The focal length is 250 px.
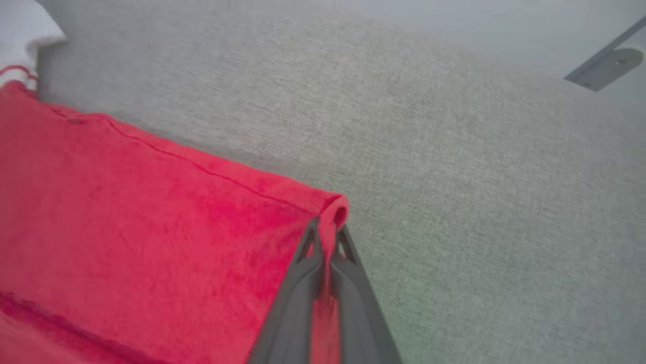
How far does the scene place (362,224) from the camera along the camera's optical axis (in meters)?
0.153

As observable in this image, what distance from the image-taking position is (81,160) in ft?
0.515

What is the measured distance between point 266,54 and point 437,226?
169 mm

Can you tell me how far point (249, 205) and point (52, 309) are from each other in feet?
0.419

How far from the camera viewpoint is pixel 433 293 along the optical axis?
0.145m

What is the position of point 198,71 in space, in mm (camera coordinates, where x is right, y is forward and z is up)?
(-90, 180, 81)

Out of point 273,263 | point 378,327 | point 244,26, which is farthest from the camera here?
point 244,26

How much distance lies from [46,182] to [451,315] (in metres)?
0.264

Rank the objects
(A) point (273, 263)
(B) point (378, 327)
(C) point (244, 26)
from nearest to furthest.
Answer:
(B) point (378, 327) → (A) point (273, 263) → (C) point (244, 26)

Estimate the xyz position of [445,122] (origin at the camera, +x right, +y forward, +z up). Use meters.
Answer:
(0.086, 0.173, 0.041)

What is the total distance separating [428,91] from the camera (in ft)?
0.587

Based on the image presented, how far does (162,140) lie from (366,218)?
0.140 metres

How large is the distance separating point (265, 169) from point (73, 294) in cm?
13.1

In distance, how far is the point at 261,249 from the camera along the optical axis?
14.2 centimetres

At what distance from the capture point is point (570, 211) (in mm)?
159

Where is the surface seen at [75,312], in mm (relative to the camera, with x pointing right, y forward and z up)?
(-139, 135, -74)

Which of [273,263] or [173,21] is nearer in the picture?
[273,263]

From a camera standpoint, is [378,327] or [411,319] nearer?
[378,327]

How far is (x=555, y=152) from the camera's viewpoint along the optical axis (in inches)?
6.68

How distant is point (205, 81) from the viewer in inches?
7.00

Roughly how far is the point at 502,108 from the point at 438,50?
0.212 feet

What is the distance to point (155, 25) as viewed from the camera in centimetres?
19.4
